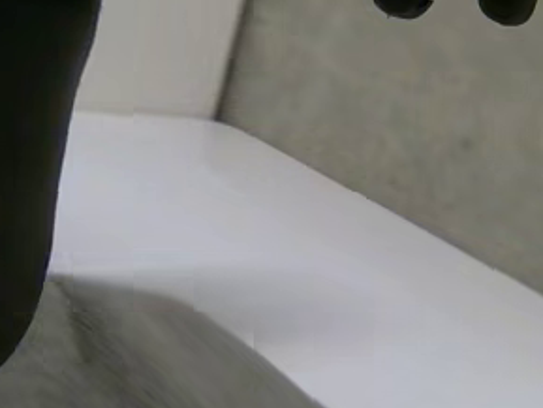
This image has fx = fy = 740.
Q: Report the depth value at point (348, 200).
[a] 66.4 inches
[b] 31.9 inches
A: [b] 31.9 inches
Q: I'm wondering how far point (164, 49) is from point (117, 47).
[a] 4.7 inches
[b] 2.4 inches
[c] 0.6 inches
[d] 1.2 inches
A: [b] 2.4 inches
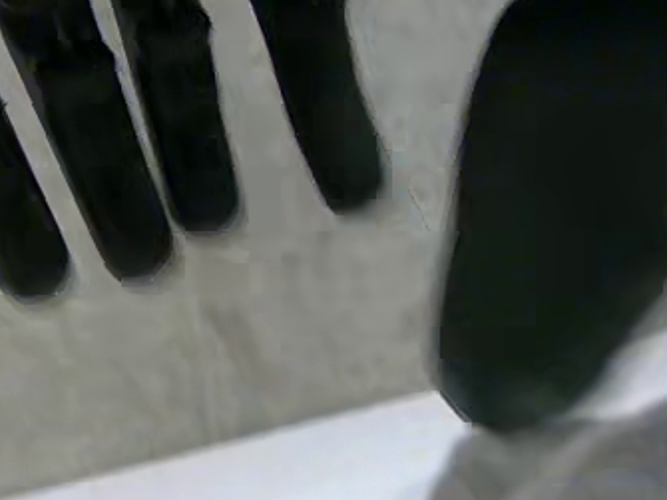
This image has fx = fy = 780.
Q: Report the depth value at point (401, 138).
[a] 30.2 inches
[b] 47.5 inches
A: [a] 30.2 inches
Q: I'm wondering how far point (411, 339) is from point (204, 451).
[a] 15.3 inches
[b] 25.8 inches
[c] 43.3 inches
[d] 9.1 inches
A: [d] 9.1 inches
